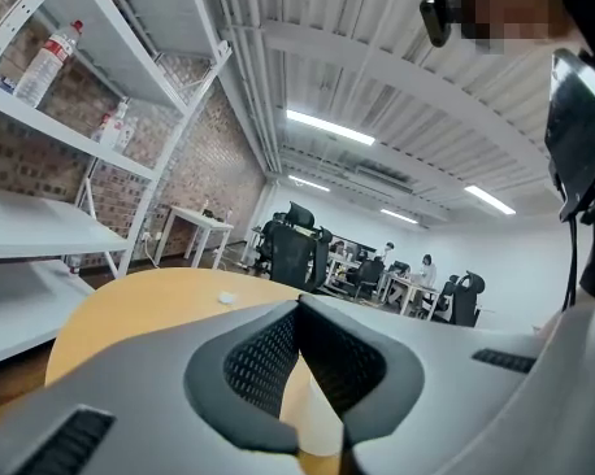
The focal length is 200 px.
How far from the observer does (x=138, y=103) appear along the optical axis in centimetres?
98.4

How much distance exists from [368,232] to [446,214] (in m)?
1.966

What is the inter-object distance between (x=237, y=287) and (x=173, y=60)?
1.784 m

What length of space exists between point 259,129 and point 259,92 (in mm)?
897

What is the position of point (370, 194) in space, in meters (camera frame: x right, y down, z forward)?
(1.649, -0.946, 4.140)

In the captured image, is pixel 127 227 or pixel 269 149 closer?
pixel 127 227

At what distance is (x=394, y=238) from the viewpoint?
14.255 ft

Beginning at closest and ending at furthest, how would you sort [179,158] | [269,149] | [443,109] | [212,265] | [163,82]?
[163,82] → [443,109] → [179,158] → [212,265] → [269,149]

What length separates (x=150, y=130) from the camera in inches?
48.14

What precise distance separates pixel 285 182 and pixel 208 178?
2183mm

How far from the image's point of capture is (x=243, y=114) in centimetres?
249.7

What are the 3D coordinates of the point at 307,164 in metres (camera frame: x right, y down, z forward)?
(0.220, -1.638, 4.156)

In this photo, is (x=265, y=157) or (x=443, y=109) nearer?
(x=443, y=109)

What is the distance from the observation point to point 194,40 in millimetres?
689

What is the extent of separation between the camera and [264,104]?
2287mm

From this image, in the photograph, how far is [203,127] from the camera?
6.136 feet

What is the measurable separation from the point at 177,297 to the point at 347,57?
2.051m

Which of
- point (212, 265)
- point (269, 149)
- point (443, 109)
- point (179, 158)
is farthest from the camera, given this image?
point (269, 149)

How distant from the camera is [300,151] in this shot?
4121 mm

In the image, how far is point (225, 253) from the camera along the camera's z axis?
12.412ft

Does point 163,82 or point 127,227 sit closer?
point 163,82

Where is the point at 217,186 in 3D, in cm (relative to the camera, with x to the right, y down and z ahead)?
(-125.2, -77.7, 284.7)

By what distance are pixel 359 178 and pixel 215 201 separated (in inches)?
112.52
